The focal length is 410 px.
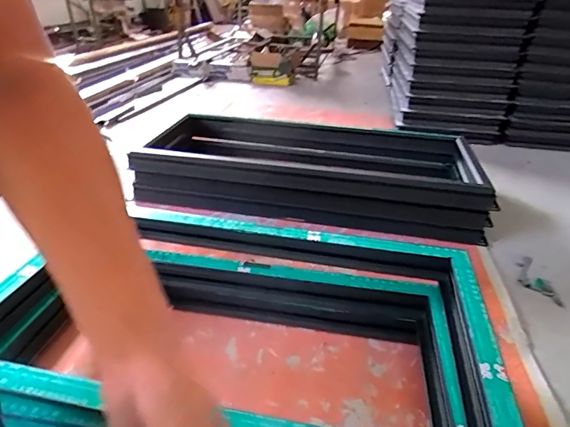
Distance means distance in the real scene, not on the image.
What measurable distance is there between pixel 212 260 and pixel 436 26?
5.567ft

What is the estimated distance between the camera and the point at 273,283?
1024mm

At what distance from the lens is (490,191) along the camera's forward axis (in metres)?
1.31

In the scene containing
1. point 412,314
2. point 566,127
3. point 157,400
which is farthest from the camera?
point 566,127

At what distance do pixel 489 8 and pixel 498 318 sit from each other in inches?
67.41

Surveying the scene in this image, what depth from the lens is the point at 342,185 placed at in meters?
1.42

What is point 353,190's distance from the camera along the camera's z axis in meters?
1.43

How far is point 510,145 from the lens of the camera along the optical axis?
2189 millimetres

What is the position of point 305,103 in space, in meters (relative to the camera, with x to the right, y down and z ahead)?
(0.141, -0.756, 2.860)

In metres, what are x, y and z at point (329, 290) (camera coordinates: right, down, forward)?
(0.109, 0.188, 1.007)

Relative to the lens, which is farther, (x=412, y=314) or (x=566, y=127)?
(x=566, y=127)

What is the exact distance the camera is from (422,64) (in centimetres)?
217.3

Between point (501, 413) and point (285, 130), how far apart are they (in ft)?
4.78

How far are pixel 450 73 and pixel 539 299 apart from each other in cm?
137.9

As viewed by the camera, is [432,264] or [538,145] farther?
[538,145]

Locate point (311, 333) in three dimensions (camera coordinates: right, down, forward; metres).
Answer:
(0.066, 0.297, 1.025)

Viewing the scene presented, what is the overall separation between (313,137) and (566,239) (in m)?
1.03

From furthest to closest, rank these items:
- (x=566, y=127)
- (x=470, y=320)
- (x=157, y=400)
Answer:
(x=566, y=127) > (x=470, y=320) > (x=157, y=400)

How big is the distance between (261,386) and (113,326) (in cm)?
69.1

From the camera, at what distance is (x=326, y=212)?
148.8 cm

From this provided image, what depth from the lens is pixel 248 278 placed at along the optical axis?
1.04m

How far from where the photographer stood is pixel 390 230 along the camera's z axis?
1.47 metres
